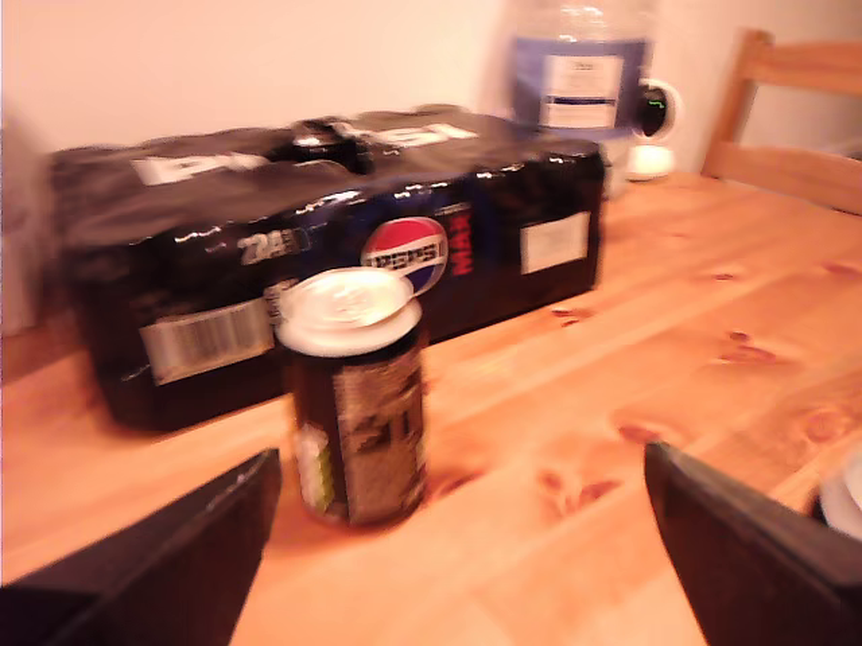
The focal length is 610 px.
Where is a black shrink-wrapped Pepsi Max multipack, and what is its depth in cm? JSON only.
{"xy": [186, 234], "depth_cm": 33.9}
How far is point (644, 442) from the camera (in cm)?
35.4
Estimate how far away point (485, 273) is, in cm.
45.3
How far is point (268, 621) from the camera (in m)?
0.260
